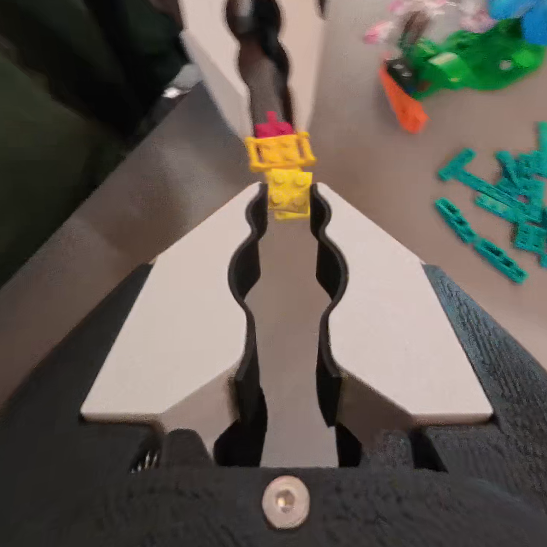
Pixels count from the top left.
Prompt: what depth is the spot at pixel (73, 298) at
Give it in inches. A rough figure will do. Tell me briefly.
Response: It's roughly 9 inches from the lens.

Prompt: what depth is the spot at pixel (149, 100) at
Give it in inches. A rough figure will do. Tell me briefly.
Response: It's roughly 13 inches from the lens.

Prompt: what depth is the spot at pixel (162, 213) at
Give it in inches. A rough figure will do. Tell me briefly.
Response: It's roughly 10 inches from the lens.

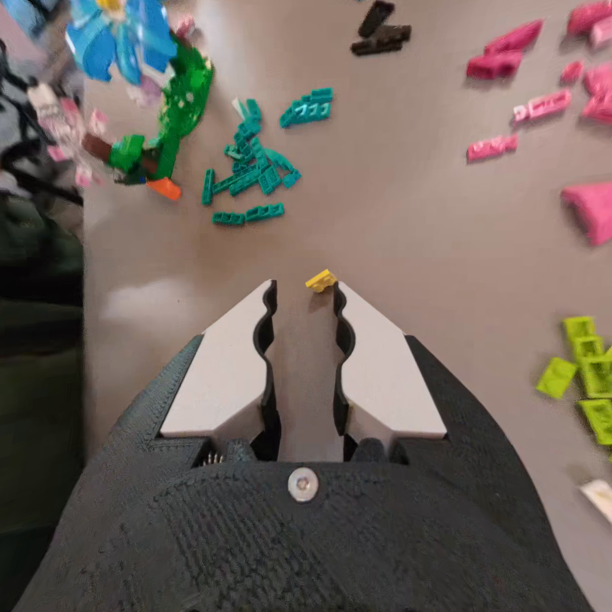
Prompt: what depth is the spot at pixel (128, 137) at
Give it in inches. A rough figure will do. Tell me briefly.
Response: It's roughly 8 inches from the lens.

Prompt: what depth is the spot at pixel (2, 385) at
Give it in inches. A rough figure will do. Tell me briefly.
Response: It's roughly 8 inches from the lens.

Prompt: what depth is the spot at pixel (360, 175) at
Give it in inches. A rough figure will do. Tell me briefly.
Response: It's roughly 7 inches from the lens.

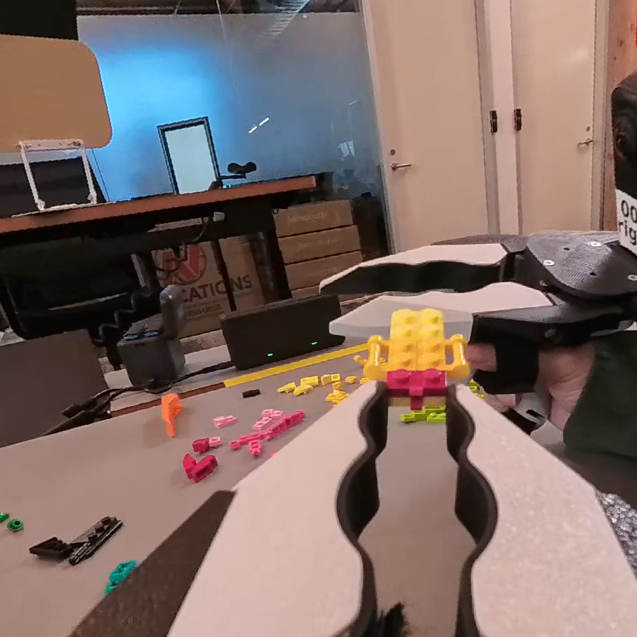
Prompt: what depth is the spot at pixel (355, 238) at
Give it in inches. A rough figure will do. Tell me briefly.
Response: It's roughly 174 inches from the lens.

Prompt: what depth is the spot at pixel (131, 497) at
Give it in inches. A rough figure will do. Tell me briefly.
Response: It's roughly 14 inches from the lens.

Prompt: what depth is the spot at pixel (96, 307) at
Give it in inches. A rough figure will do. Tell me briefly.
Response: It's roughly 95 inches from the lens.

